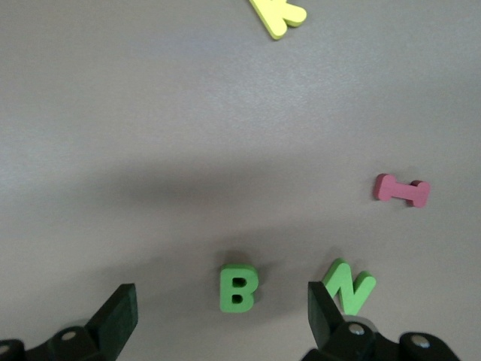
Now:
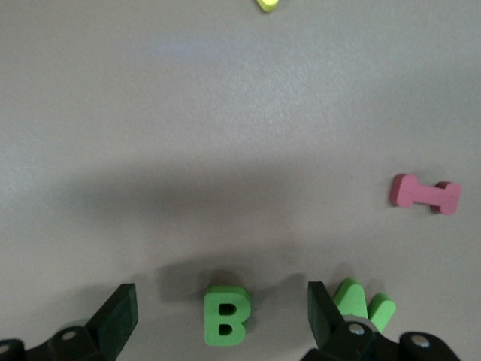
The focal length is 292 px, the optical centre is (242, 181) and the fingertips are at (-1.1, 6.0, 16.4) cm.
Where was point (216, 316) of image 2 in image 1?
[229, 288]
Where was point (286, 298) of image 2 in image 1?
[287, 274]
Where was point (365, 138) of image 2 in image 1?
[354, 144]
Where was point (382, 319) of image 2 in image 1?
[364, 292]
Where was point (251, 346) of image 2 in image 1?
[258, 312]
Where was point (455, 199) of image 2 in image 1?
[426, 195]
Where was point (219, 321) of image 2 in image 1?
[232, 292]
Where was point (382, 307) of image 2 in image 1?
[365, 282]
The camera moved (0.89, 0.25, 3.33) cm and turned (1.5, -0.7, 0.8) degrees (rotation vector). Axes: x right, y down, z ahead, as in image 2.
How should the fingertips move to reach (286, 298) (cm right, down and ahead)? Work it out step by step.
Match in image 1: (287, 274)
Lens distortion: small
Corrected for the turn = (287, 274) rotated by (-1.5, 0.7, -0.8) degrees = (292, 282)
Disparity in y = 282 - 298 = -16 px
Pixels from centre = 282 - 181 = 101 px
Depth = (focal length · move down - pixels from centre · move ahead) / disparity = (292 · 0.25 - 101 · 3.33) / (-16) = (73 - 336.33) / (-16) = -263.33 / (-16) = 16.5 cm
Right of the camera = (x - centre x) · depth / focal length = (286 - 242) · 16.5 / 292 = 2.5 cm
Down from the camera = (y - centre y) · depth / focal length = (298 - 181) · 16.5 / 292 = 6.6 cm
From the fingertips = (right, down, depth) - fingertips = (2.5, 6.6, 16.5) - (-1.1, 6.0, 16.4) = (3.6, 0.6, 0.1) cm
Between the fingers? maybe
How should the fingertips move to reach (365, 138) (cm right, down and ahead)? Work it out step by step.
Match in image 1: (354, 144)
Lens distortion: small
Corrected for the turn = (354, 144) rotated by (-1.5, 0.7, -0.8) degrees = (357, 150)
Disparity in y = 150 - 138 = 12 px
Pixels from centre = 150 - 181 = -31 px
Depth = (focal length · move down - pixels from centre · move ahead) / disparity = (292 · 0.25 - (-31) · 3.33) / 12 = (73 - (-103.23)) / 12 = 176.23 / 12 = 14.7 cm
Right of the camera = (x - centre x) · depth / focal length = (365 - 242) · 14.7 / 292 = 6.2 cm
Down from the camera = (y - centre y) · depth / focal length = (138 - 181) · 14.7 / 292 = -2.2 cm
From the fingertips = (right, down, depth) - fingertips = (6.2, -2.2, 14.7) - (-1.1, 6.0, 16.4) = (7.3, -8.2, -1.7) cm
Between the fingers? no
